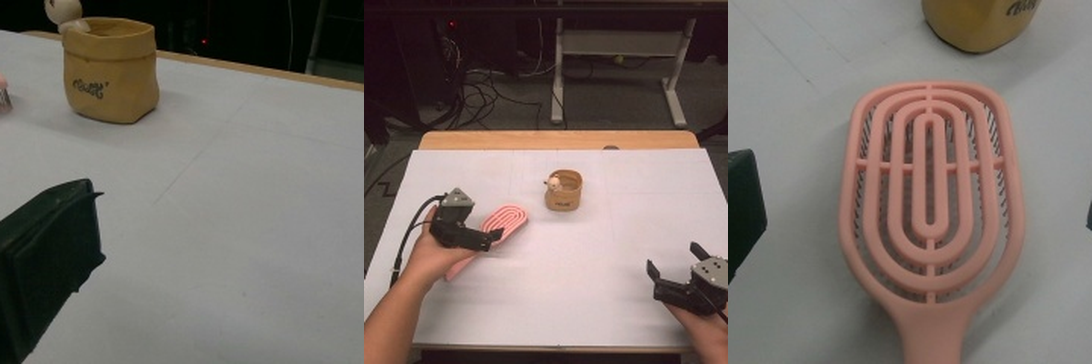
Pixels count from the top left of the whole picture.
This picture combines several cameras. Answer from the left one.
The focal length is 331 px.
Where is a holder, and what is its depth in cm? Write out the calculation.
Position in the image: (111, 69)
Edge pixels: (64, 63), (156, 57)
Size in pixels = sqrt((156 - 64)**2 + (63 - 57)**2) = 92 px
Real size ~ 7.7 cm
Distance from the camera = focal length * real size / size in pixels = 331 * 7.7 / 92 = 27.7 cm
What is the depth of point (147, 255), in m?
0.178
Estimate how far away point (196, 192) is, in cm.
22.5
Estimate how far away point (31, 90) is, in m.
0.353
